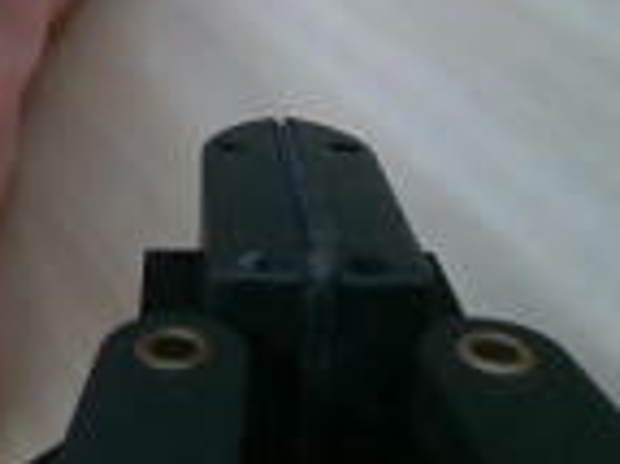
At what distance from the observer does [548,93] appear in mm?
167

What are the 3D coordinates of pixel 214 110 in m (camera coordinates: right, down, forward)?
(-0.017, -0.022, 0.169)

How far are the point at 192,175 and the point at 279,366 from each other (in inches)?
3.59

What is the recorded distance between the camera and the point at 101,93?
0.171 m

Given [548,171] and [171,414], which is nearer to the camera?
[171,414]

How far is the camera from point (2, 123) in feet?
0.532

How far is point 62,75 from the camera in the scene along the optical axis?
6.81 inches

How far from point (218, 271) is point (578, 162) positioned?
0.336ft

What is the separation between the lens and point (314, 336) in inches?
3.02

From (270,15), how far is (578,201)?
0.064 meters

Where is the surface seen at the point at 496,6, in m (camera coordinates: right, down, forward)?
(0.033, -0.041, 0.174)

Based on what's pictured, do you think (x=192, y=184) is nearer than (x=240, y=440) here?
No

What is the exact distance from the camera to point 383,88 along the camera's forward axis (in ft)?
0.554

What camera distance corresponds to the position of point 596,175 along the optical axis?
16.2 centimetres

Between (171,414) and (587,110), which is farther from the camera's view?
(587,110)

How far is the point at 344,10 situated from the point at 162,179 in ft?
0.153

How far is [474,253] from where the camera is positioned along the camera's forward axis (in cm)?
15.8

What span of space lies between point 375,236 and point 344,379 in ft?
0.041

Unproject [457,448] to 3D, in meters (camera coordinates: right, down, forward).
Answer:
(0.009, 0.014, 0.065)

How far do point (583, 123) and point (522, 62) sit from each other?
1.5 cm

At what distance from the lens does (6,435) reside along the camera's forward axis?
0.492 ft
